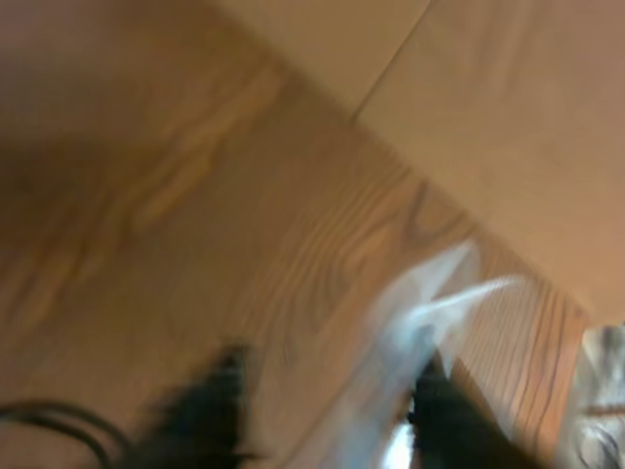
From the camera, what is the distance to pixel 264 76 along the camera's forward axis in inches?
20.12

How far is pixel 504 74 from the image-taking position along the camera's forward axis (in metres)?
0.392

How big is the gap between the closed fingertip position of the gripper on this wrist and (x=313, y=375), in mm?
291

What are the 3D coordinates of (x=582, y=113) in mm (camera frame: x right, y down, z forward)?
(245, -109, 373)

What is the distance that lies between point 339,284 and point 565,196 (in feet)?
0.836

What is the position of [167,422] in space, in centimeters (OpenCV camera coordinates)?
(-2.3, 3.0, 6.8)

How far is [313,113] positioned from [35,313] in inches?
13.71

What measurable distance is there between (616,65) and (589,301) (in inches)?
11.28

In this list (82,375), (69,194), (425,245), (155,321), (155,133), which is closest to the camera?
(82,375)

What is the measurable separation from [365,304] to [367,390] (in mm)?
81

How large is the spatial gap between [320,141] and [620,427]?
1420 mm

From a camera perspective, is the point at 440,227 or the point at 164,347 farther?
the point at 440,227

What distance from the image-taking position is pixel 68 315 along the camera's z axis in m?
0.334

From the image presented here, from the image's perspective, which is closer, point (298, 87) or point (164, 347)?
point (164, 347)

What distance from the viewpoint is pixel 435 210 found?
50.2cm

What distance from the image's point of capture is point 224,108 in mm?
470

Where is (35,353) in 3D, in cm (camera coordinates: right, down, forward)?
(-20.5, 8.9, 31.6)

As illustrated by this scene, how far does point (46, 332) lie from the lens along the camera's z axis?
32.4cm

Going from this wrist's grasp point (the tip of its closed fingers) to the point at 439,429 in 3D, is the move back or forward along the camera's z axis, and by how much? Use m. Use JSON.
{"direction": "back", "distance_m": 0.022}

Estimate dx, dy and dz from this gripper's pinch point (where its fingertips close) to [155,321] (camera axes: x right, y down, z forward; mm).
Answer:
(-132, 37, 257)

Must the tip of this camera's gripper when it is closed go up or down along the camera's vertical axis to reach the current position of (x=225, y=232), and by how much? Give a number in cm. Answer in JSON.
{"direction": "up", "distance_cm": 3.6}

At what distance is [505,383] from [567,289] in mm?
162

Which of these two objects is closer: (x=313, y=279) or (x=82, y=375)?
(x=82, y=375)

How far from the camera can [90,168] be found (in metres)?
0.392

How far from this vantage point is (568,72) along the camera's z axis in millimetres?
359

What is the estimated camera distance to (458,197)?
1.680ft

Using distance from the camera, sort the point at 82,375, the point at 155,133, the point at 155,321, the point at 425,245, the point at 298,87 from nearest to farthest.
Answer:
1. the point at 82,375
2. the point at 155,321
3. the point at 155,133
4. the point at 425,245
5. the point at 298,87
